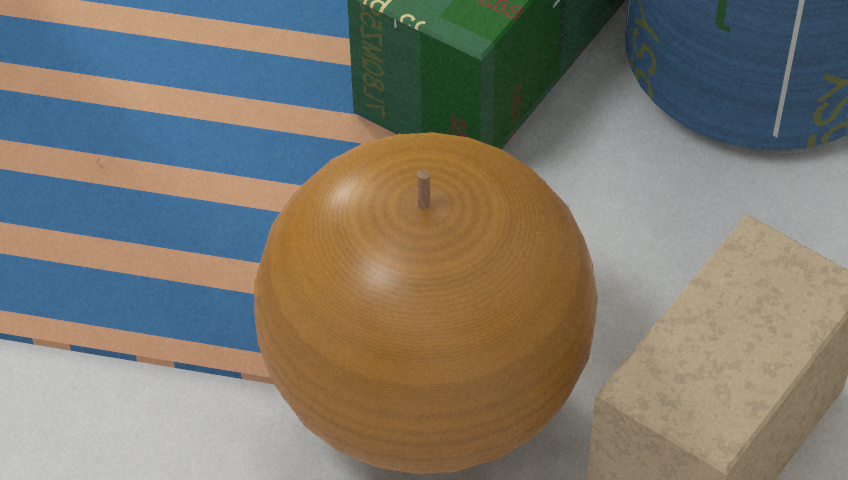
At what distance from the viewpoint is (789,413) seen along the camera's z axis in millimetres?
445

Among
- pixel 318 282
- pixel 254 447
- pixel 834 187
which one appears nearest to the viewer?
pixel 318 282

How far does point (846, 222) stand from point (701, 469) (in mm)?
115

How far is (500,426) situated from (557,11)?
13.0 cm

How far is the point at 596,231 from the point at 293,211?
0.337 feet

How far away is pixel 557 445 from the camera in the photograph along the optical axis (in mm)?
477

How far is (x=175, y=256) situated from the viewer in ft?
1.666

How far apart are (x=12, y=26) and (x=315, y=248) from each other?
16.7 cm

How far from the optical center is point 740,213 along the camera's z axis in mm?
518

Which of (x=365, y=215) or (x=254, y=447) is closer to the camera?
(x=365, y=215)

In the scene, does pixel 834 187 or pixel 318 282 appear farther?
pixel 834 187

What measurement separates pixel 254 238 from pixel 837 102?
15.0 centimetres

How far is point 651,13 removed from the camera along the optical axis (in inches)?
20.19

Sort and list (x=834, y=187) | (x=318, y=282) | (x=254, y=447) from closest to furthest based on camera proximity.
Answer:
(x=318, y=282) → (x=254, y=447) → (x=834, y=187)

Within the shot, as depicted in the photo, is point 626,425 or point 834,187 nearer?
point 626,425

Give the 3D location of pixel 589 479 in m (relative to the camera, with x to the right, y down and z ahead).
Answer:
(0.037, 0.054, 0.460)

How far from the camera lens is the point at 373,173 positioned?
17.13 inches

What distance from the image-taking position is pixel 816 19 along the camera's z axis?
48.4 centimetres

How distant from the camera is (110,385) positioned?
0.488m

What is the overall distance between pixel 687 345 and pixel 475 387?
5.0 cm

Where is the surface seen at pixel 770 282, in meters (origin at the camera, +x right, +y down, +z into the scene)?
(0.076, 0.009, 0.450)

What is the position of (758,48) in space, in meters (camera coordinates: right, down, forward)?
(0.081, -0.046, 0.494)

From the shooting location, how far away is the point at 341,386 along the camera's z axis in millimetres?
426
